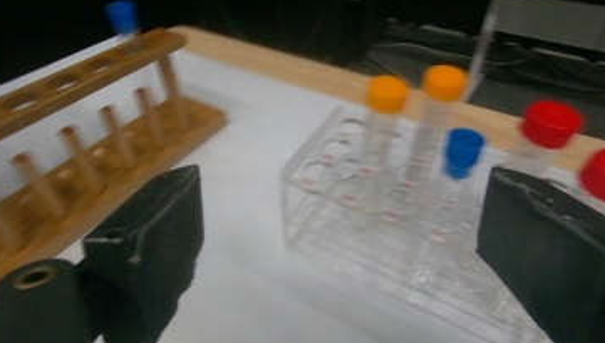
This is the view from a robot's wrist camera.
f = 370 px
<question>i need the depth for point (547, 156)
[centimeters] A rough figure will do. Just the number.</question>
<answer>16</answer>
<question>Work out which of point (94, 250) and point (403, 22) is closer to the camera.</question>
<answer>point (94, 250)</answer>
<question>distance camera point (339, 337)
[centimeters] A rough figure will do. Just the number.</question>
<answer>21</answer>
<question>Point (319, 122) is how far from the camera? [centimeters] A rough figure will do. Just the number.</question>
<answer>37</answer>
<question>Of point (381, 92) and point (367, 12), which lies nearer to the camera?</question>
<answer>point (381, 92)</answer>
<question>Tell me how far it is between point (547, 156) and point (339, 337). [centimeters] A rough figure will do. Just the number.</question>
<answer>14</answer>
